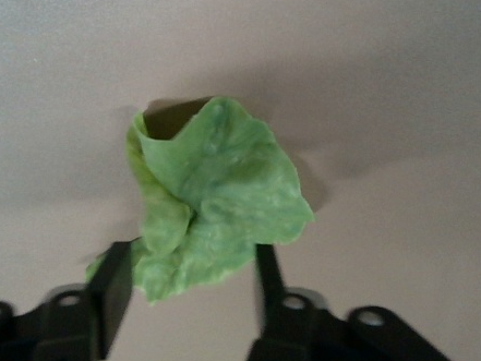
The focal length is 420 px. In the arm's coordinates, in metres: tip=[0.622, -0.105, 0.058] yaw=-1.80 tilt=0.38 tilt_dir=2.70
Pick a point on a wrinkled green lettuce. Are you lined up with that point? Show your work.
Wrinkled green lettuce: pixel (219, 184)
Where the gripper would land: (202, 221)
Gap right in the image ≈ 0.008 m
Gap up in the image ≈ 0.017 m
Image right, in the arm's axes = (cos(yaw), sin(yaw)) = (cos(-1.80), sin(-1.80)) = (-0.227, -0.974)
Image up, in the arm's axes = (-sin(yaw), cos(yaw)) = (0.974, -0.227)
Move = gap right · image right + gap up · image up = 0.008 · (-0.227, -0.974) + 0.017 · (0.974, -0.227) = (0.015, -0.012) m
Goal = tip + move = (0.622, -0.105) + (0.015, -0.012) = (0.637, -0.117) m
Length of the move = √(0.015² + (-0.012)²) = 0.019 m
Lined up (within 0.02 m)? 0.019 < 0.02, so yes
